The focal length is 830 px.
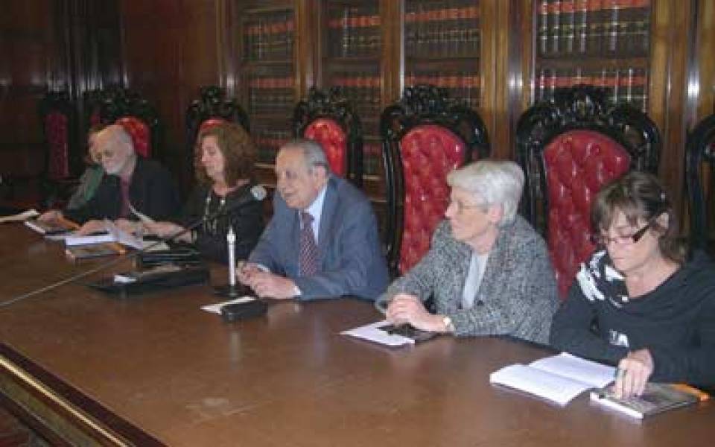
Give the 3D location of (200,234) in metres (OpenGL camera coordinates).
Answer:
(-0.64, -0.04, -3.40)

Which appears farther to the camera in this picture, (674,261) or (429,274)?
(429,274)

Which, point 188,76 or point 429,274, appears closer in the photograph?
point 429,274

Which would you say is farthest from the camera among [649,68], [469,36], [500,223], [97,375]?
[469,36]

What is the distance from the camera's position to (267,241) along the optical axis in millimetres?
2906

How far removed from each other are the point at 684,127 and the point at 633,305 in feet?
5.17

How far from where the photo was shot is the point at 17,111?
6672 mm

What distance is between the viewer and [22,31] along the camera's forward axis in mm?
6641

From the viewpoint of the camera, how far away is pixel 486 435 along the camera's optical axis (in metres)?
1.42

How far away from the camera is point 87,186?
13.7 feet

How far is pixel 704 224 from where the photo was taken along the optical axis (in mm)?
2422

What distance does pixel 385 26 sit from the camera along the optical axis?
4469 mm

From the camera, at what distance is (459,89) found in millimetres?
4227

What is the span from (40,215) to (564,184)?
2.43 metres

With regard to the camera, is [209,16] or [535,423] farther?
[209,16]

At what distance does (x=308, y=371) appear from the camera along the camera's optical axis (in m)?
1.77

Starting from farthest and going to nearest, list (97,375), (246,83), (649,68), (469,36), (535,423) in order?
(246,83) → (469,36) → (649,68) → (97,375) → (535,423)

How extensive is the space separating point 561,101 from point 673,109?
723 millimetres

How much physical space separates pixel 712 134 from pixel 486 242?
30.3 inches

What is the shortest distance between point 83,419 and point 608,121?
74.9 inches

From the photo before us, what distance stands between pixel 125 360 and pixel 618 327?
1.16 metres

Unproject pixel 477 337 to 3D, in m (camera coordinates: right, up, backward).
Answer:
(0.28, -0.27, -1.98)

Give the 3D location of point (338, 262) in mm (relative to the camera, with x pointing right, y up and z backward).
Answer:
(-61, -127, -2701)
